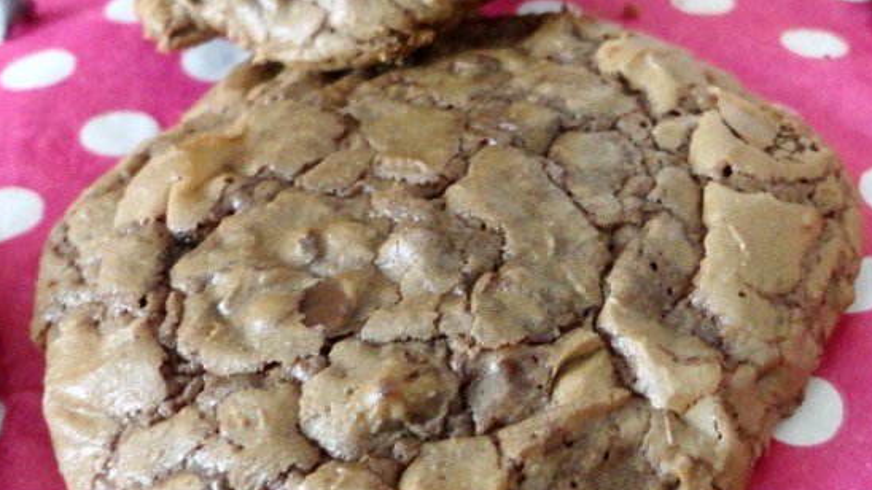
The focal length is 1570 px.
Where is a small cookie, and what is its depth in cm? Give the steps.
Position in the image: (438, 322)
Edge pixels: (53, 427), (855, 217)
Size in the image = sqrt((855 - 53)^2 + (427 - 217)^2) = 829 px
Real size: about 6.5 cm
Depth = focal length * real size / size in the image = 1570 * 6.5 / 829 = 12.3 cm
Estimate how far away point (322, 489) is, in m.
0.114
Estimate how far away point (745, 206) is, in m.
0.131
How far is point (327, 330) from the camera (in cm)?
12.1
